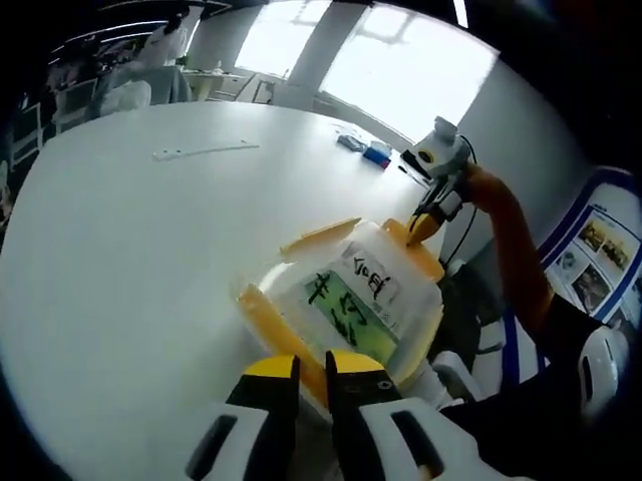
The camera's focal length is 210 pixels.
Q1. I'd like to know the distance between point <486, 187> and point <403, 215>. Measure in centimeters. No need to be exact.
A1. 36 centimeters

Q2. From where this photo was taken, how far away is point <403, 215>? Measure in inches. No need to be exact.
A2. 24 inches

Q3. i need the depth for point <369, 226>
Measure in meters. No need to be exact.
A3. 0.26 meters

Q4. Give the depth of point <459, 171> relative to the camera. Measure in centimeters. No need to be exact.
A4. 28 centimeters

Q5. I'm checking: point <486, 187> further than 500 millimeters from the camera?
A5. no

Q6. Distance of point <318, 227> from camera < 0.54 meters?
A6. yes

